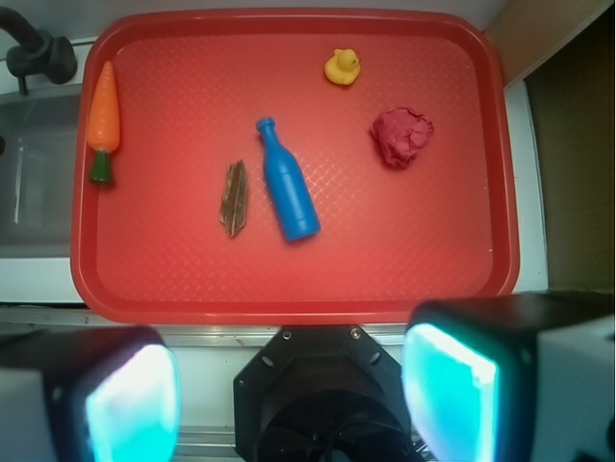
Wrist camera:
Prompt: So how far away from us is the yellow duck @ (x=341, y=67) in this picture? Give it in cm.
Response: 30.5 cm.

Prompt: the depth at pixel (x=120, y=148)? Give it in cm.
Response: 30.7 cm.

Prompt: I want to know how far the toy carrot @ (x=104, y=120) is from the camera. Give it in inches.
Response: 11.5 in.

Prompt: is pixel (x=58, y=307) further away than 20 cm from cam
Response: Yes.

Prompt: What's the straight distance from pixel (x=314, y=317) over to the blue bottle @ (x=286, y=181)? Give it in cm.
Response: 12.3 cm.

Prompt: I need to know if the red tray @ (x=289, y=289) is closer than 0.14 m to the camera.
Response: No.

